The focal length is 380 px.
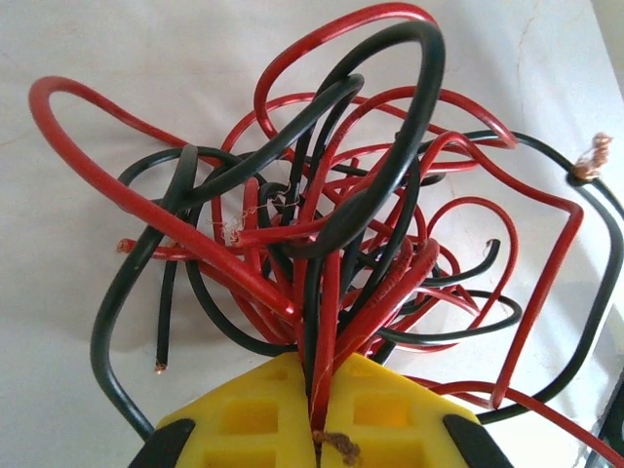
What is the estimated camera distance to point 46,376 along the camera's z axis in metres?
0.096

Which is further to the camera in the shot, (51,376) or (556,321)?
(556,321)

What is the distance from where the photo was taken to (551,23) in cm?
37.8

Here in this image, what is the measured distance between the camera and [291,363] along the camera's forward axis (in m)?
0.085

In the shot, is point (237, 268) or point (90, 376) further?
point (90, 376)

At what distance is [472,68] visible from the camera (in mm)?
261

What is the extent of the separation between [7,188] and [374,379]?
10.3cm

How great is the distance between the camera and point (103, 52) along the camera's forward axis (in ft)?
0.390

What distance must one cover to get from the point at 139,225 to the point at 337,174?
8.2 cm

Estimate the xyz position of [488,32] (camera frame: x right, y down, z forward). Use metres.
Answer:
(0.134, -0.153, 0.289)

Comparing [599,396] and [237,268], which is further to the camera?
[599,396]

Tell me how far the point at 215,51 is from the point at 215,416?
12.8 cm

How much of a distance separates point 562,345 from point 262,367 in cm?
26.0

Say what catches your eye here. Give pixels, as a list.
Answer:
- cables (331, 224)

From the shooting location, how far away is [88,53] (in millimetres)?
116

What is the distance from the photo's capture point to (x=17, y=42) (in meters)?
0.106

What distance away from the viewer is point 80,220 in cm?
10.7

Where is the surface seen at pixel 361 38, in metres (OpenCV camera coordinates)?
(0.025, -0.100, 0.195)
